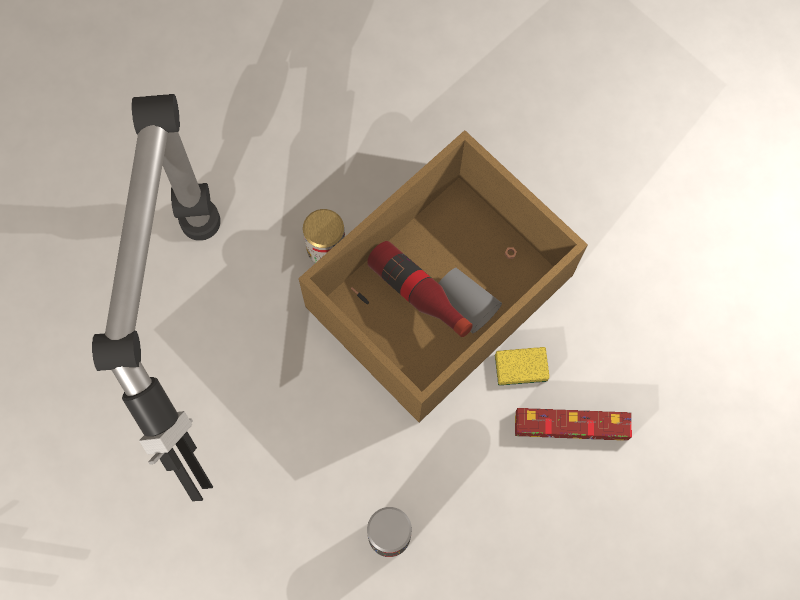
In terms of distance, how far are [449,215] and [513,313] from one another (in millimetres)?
309

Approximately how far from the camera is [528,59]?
7.317ft

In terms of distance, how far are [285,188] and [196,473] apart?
0.593 m

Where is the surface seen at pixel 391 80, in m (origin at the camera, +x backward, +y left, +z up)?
(-2.214, 0.017, 0.431)

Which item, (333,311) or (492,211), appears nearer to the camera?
(333,311)

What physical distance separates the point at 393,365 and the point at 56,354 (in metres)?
0.637

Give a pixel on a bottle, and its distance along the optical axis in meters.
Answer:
(416, 286), 1.994 meters

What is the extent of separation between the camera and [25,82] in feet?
7.232

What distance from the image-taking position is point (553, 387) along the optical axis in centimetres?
203.6

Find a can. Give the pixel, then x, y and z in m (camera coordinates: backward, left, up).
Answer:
(322, 232), at (-2.002, 0.138, 0.120)

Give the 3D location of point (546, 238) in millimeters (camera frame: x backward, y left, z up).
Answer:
(-2026, -264, 111)

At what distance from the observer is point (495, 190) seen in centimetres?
205.2

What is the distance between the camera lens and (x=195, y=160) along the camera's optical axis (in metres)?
2.159

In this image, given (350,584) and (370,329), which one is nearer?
(350,584)

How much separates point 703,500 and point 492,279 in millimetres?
544

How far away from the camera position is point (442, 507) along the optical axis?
1971 mm

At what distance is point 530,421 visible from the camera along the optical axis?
1980 millimetres

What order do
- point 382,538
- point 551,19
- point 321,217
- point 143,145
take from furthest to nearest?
point 551,19 → point 321,217 → point 382,538 → point 143,145

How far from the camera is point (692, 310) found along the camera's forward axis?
208.1 centimetres
